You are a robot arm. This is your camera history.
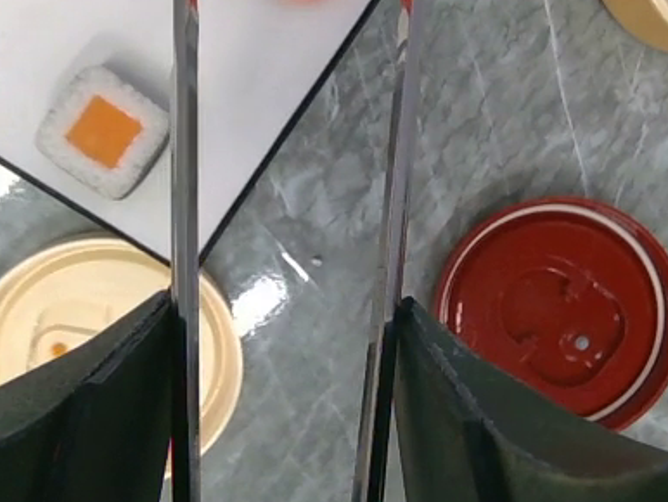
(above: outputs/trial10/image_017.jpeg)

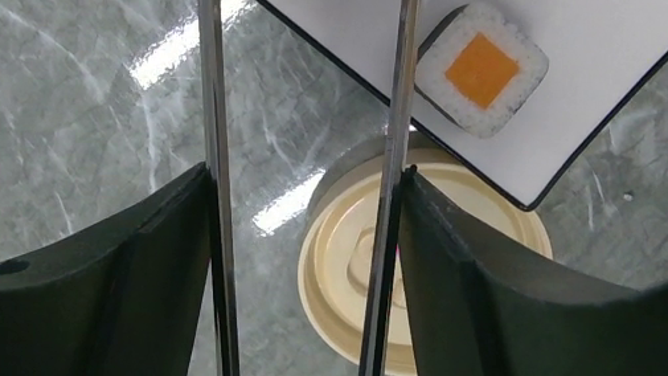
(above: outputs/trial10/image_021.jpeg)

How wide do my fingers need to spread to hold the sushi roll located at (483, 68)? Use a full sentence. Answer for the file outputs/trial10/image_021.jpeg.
In reality, the sushi roll located at (483, 68) is 4.2 cm wide.
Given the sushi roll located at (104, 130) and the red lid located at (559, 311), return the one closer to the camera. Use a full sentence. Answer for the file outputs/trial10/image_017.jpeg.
For the sushi roll located at (104, 130) versus the red lid located at (559, 311), closer to the camera is the sushi roll.
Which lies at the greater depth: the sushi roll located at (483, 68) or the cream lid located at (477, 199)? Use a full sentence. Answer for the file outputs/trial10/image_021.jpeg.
Between the cream lid located at (477, 199) and the sushi roll located at (483, 68), the one that lies farther from the camera is the cream lid.
